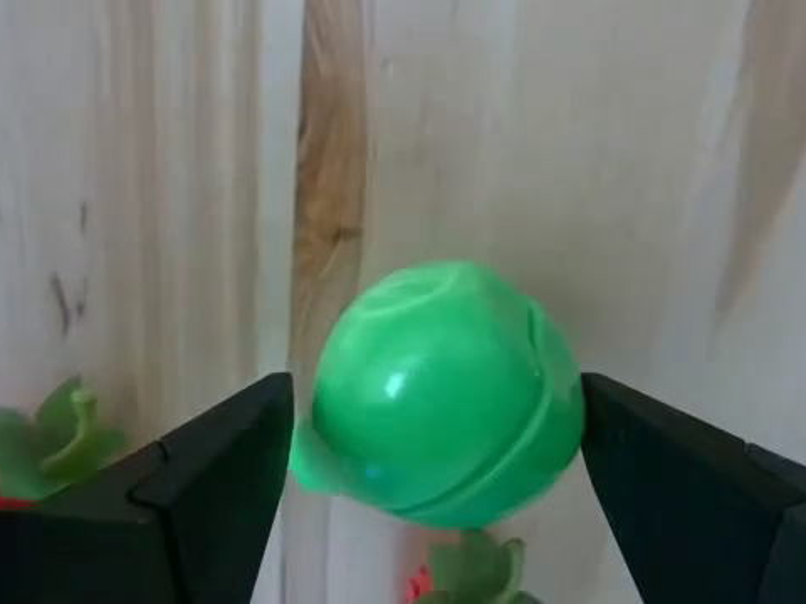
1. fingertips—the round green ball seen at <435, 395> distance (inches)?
0.9 in
